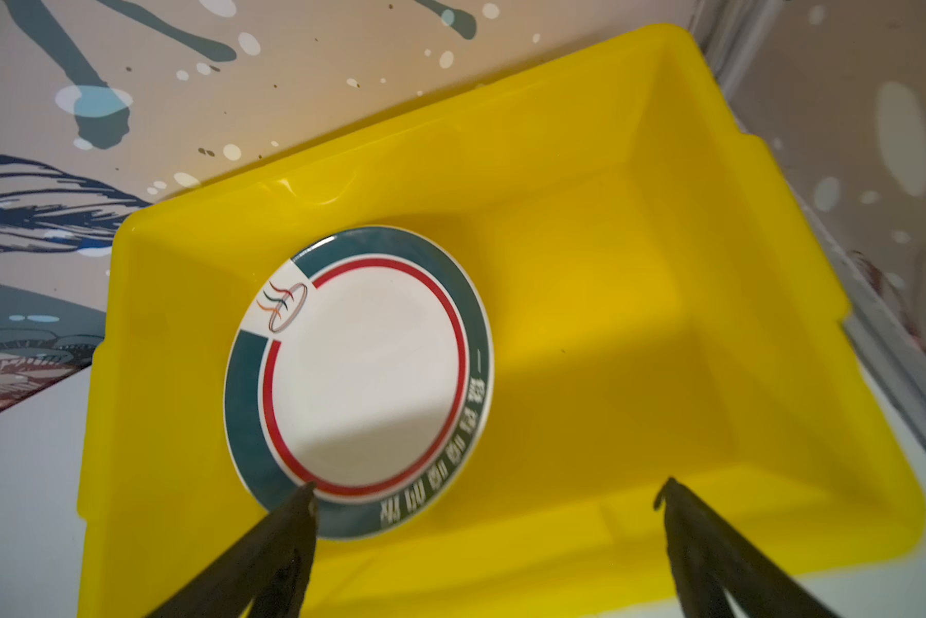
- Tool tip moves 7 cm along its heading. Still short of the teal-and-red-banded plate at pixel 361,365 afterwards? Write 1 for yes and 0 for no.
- 1
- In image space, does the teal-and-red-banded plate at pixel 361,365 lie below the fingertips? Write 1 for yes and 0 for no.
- 0
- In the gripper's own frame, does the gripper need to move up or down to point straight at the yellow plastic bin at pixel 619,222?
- up
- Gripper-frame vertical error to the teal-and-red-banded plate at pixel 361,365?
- down: 6.6 cm
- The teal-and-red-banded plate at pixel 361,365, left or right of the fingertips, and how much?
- left: 9.3 cm
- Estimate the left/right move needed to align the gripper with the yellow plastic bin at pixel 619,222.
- right: 9.9 cm
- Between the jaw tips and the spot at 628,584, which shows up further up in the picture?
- the jaw tips
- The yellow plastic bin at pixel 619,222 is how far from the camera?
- 26.3 cm
